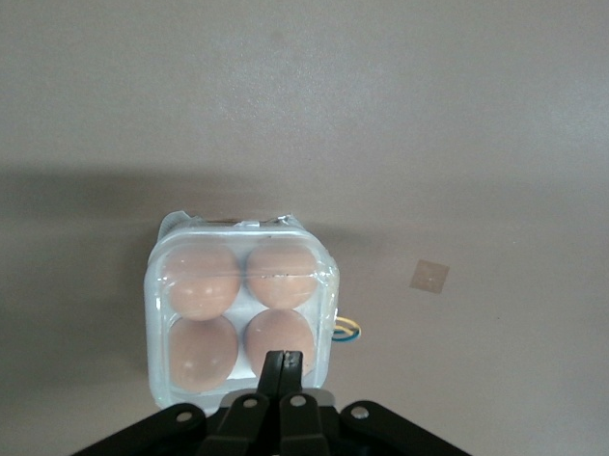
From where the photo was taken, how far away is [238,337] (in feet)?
0.735

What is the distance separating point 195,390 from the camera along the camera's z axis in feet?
0.692

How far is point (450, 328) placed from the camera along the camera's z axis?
311 mm

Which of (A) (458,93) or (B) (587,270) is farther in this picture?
(B) (587,270)

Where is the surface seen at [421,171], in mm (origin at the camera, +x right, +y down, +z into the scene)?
(85, -41, 270)

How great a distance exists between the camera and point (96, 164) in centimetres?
21.8

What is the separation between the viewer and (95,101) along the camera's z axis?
0.210 meters

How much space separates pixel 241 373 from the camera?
8.91 inches

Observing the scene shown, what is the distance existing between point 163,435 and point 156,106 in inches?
7.09

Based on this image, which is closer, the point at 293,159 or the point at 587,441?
the point at 293,159

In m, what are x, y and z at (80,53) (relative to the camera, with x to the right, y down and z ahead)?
(-0.121, -0.095, 0.203)

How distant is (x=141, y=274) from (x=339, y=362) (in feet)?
0.527

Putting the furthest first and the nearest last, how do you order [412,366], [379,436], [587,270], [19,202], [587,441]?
[587,441] > [587,270] > [412,366] > [19,202] > [379,436]

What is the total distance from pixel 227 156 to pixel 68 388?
0.184m

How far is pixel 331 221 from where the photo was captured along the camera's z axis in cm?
26.2

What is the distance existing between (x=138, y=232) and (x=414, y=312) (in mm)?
213

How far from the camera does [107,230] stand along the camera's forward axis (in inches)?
8.96

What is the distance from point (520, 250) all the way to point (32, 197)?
1.156ft

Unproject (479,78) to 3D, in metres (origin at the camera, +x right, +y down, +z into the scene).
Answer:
(0.125, -0.107, 0.265)

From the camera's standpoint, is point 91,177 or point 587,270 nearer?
point 91,177

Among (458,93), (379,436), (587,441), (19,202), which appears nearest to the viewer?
(379,436)

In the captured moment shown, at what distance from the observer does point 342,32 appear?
23.4cm

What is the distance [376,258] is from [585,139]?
200 millimetres
